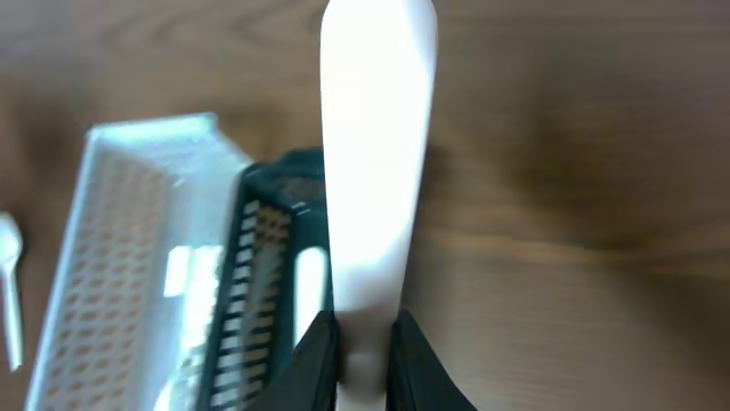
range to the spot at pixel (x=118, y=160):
32.7 centimetres
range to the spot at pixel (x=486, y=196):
31.0 centimetres
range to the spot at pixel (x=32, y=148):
46.2 centimetres
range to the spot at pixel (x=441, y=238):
31.1 centimetres
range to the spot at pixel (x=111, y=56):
47.0 centimetres
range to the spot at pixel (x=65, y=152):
44.6 centimetres
